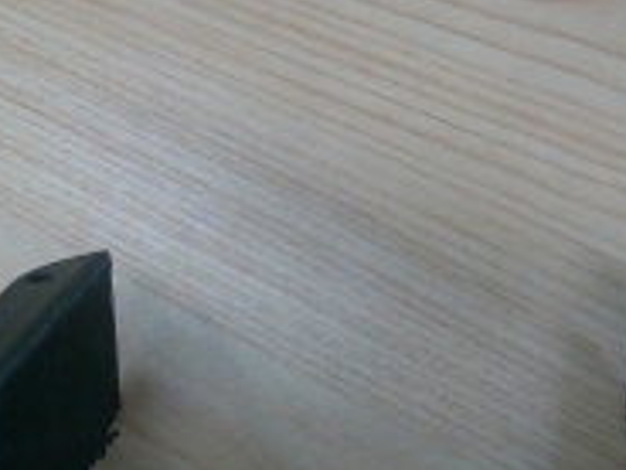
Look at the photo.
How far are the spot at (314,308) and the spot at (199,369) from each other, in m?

approximately 0.02 m

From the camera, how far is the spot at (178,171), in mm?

approximately 123 mm

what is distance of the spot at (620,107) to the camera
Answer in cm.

approximately 13 cm

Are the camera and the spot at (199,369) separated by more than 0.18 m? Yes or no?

no

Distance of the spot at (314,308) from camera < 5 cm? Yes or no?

no

